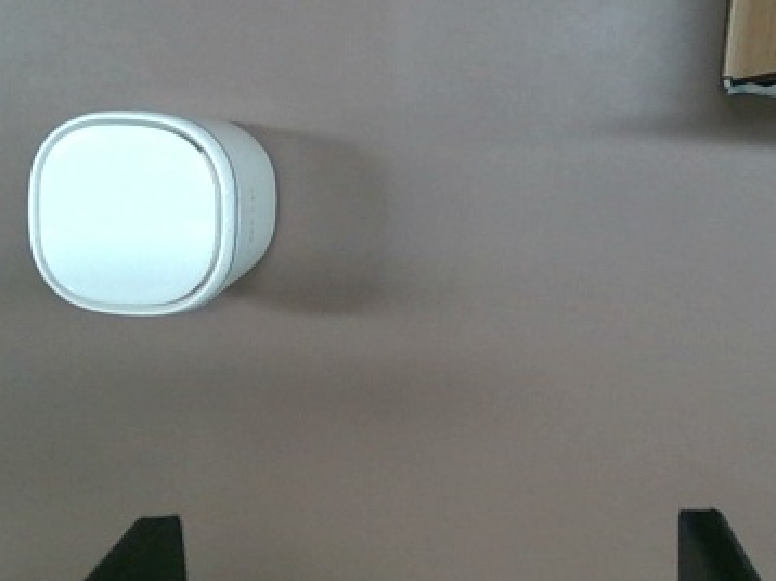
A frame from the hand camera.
The span of the lid at (124, 194) from edge to edge is 120 mm.
